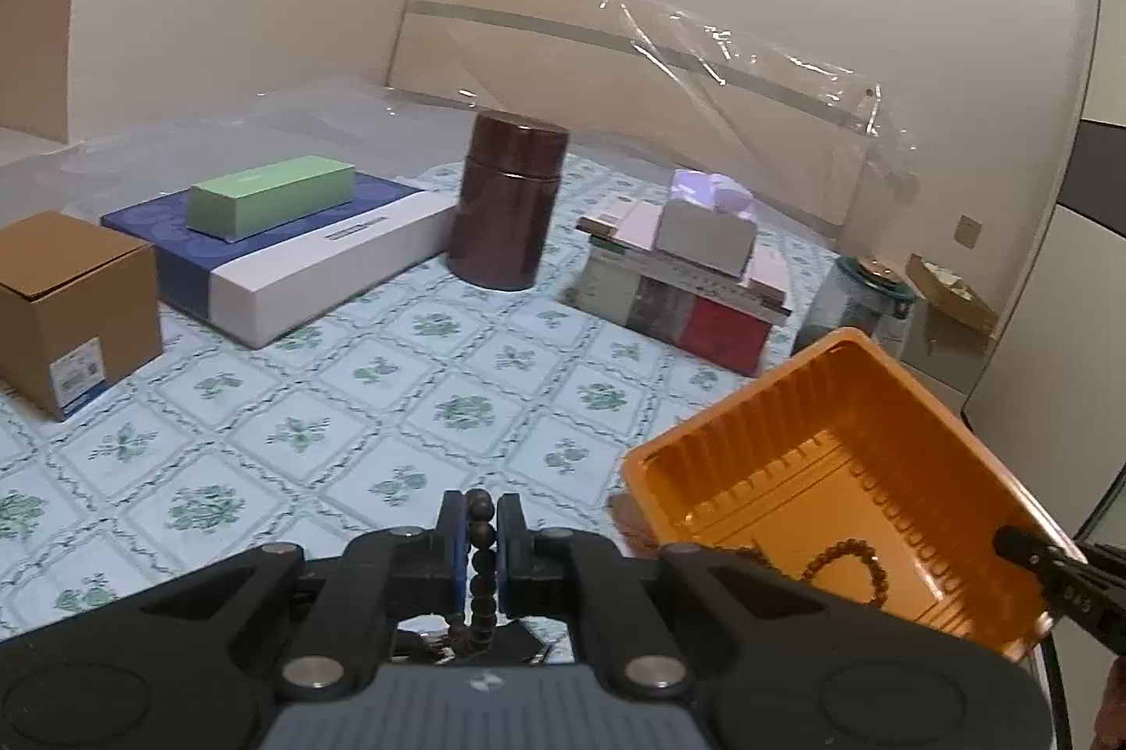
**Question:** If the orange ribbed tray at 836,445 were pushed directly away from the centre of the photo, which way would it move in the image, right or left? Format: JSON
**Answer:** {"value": "right"}

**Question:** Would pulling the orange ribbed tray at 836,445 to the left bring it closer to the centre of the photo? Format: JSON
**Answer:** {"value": "yes"}

